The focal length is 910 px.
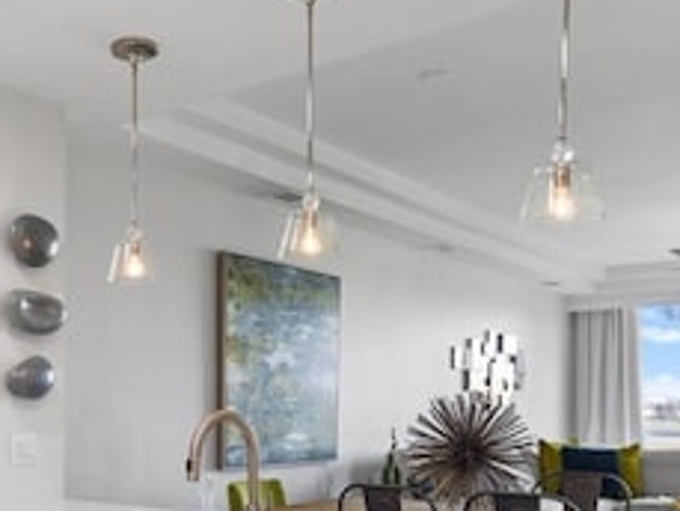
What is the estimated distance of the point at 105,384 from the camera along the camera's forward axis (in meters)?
4.39

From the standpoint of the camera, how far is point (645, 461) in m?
7.95

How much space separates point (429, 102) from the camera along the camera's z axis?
467 cm

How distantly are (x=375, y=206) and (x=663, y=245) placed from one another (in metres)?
3.64

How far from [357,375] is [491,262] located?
7.80 feet

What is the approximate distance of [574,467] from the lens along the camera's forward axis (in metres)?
7.78

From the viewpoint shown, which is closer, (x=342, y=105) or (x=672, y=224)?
(x=342, y=105)

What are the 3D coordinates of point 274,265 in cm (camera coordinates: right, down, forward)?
(-42, 8, 575)

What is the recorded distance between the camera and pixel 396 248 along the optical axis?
727cm

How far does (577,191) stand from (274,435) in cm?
360

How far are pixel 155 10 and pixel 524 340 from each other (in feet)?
23.4

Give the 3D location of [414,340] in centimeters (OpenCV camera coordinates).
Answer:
(56, 70, 748)

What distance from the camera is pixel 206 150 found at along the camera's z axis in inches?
186

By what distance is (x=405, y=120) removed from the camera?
4.94 m

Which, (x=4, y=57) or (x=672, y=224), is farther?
(x=672, y=224)

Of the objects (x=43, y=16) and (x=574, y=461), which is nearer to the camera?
(x=43, y=16)

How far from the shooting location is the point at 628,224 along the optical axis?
779 centimetres

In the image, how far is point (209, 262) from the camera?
206 inches

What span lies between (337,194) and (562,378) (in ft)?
18.3

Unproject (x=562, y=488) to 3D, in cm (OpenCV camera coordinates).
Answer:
(109, 118, 470)

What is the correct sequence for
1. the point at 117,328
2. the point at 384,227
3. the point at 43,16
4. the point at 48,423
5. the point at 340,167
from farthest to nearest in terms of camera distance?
the point at 384,227 > the point at 340,167 > the point at 117,328 > the point at 48,423 > the point at 43,16

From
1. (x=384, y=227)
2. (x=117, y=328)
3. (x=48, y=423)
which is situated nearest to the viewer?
(x=48, y=423)

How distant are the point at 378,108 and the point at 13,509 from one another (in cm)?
264
